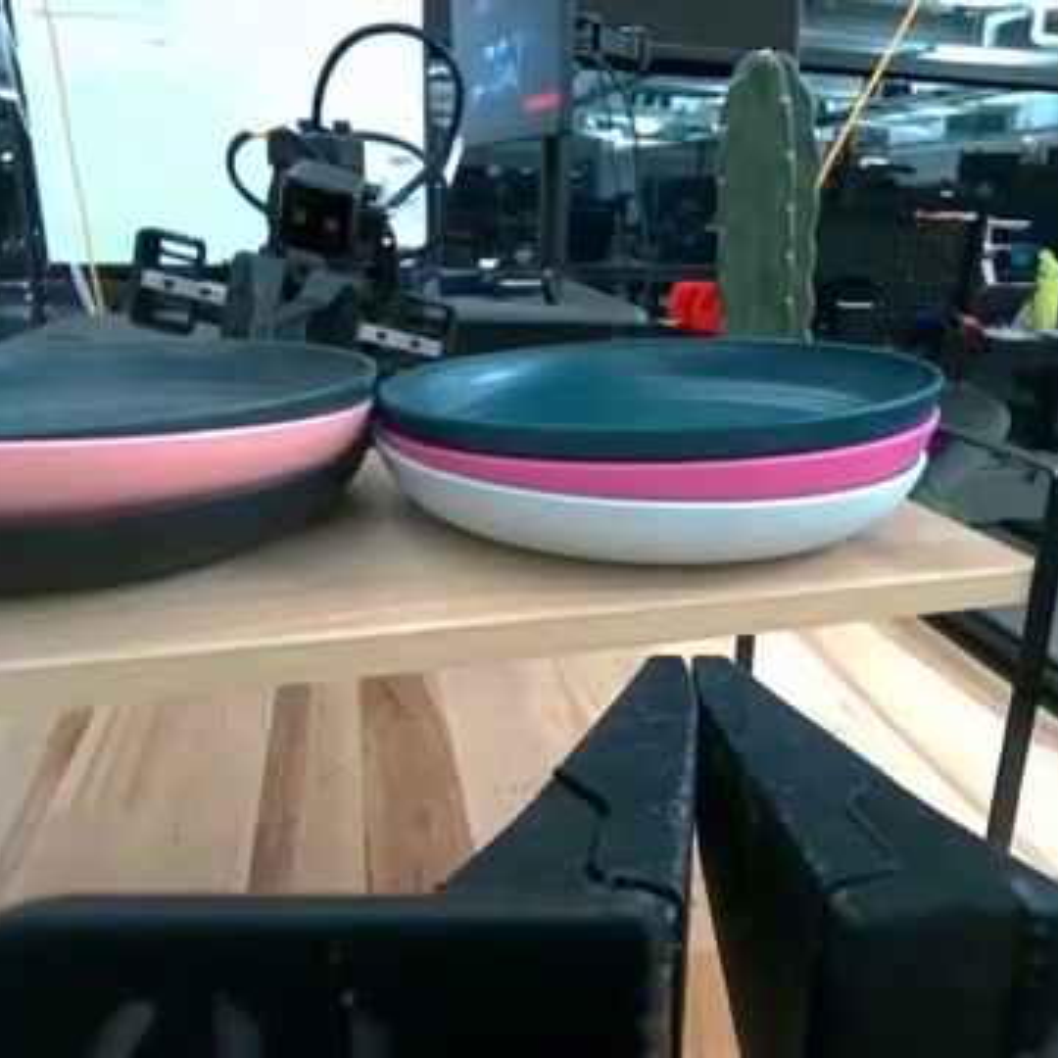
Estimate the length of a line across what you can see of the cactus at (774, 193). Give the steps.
True size ≈ 6.3 cm
Edges: (718, 193), (815, 193)
Apparent size = 815 - 718 = 97 px
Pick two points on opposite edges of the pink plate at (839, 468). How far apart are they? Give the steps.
True size ≈ 14.6 cm
Edges: (434, 469), (922, 453)
Apparent size = sqrt((922 - 434)^2 + (469 - 453)^2) = 488 px
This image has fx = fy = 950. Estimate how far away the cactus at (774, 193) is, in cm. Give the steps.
Distance from the camera = focal length * true size / apparent size = 950 * 6.3 / 97 = 61.7 cm
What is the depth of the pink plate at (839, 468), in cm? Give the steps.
Distance from the camera = focal length * true size / apparent size = 950 * 14.6 / 488 = 28.4 cm
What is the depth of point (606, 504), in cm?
26.3
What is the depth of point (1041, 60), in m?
3.77
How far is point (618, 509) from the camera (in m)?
0.26
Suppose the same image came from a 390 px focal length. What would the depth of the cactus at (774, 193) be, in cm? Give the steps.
Distance from the camera = focal length * true size / apparent size = 390 * 6.3 / 97 = 25.3 cm
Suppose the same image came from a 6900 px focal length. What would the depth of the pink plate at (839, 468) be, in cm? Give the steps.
Distance from the camera = focal length * true size / apparent size = 6900 * 14.6 / 488 = 206.4 cm
